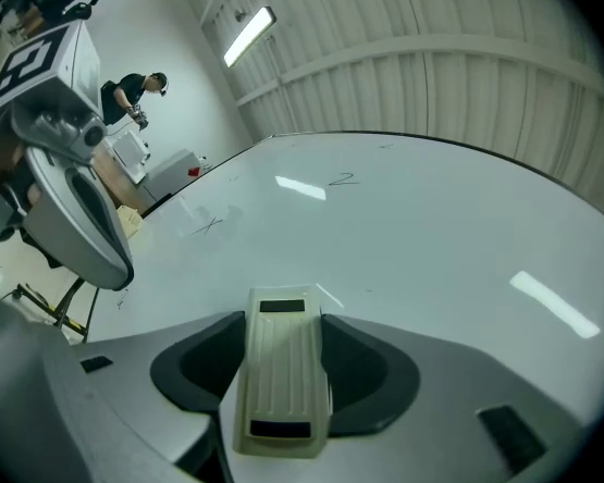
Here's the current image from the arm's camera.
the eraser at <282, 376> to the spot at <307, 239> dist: 13.9 centimeters
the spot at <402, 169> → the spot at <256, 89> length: 274.3 centimeters
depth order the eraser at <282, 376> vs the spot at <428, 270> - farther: The spot at <428, 270>
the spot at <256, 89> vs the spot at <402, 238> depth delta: 165.4 centimeters
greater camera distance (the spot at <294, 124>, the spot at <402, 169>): The spot at <294, 124>
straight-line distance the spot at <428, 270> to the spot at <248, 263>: 18.7 centimeters
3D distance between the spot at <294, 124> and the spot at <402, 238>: 258.7 centimeters
